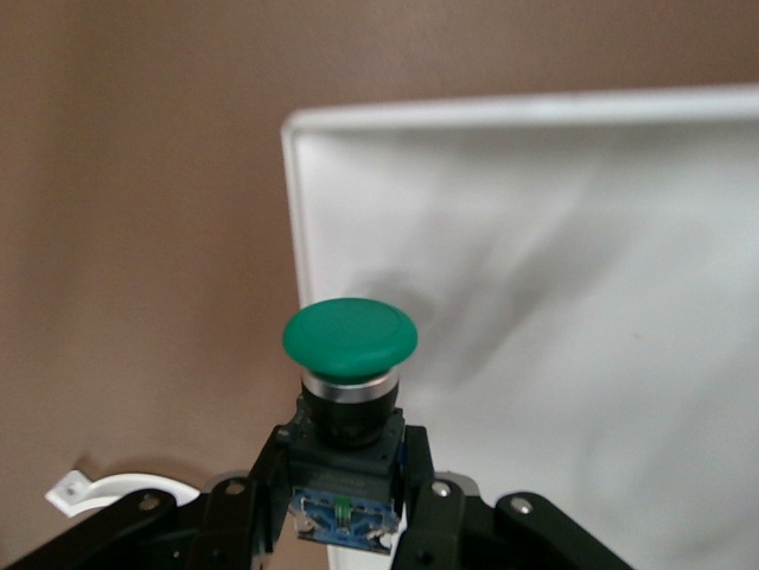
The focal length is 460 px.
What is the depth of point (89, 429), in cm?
34.0
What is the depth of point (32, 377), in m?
0.328
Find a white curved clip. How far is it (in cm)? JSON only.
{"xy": [75, 493], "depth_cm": 35.0}
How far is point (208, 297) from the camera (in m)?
0.286
